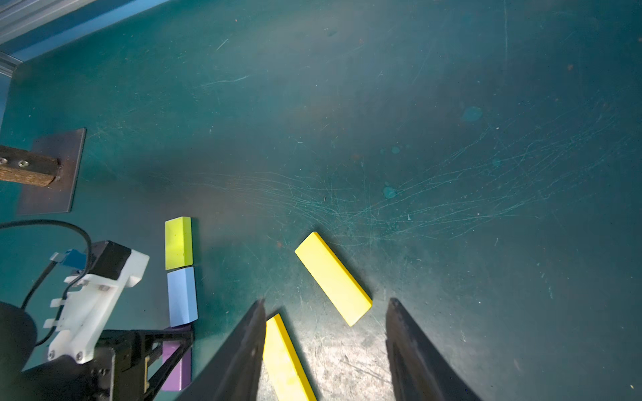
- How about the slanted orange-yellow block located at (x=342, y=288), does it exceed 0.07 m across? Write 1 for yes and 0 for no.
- 0
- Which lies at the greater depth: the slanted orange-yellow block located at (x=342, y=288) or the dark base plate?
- The dark base plate, it's more distant.
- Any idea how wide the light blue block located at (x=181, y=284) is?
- Somewhere near 0.033 m.
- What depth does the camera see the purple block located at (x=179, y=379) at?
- 0.261 m or so.
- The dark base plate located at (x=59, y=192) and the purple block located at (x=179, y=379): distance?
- Straight line: 0.379 m.
